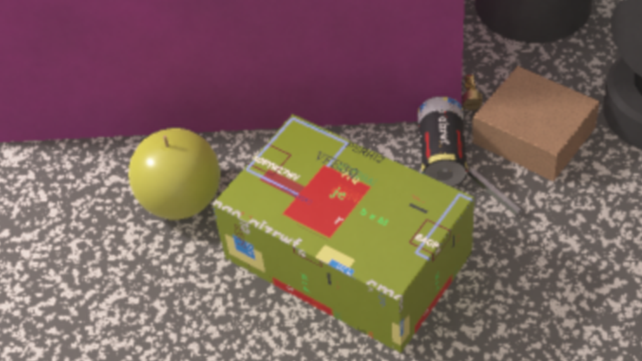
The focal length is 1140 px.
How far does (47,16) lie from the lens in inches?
31.11

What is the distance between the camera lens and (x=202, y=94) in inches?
33.53

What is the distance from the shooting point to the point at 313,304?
772 mm

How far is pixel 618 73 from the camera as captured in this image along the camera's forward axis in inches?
33.22

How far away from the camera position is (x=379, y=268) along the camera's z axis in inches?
28.09

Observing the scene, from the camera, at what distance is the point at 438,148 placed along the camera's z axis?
2.670 feet

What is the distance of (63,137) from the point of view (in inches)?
35.02

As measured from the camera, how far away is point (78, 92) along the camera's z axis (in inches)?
33.46
